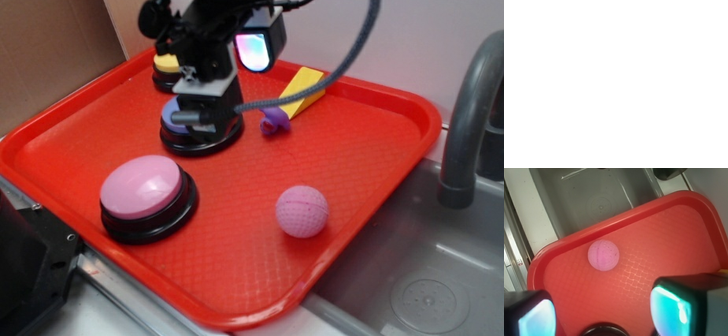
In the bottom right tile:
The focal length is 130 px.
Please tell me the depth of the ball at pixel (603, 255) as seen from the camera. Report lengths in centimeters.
16.2 centimeters
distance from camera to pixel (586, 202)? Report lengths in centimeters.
20.4 centimeters
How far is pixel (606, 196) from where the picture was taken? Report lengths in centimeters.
20.8 centimeters
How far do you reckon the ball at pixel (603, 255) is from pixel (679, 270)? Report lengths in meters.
0.122 meters
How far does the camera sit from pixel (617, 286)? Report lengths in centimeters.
19.3 centimeters
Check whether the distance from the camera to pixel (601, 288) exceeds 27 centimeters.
No
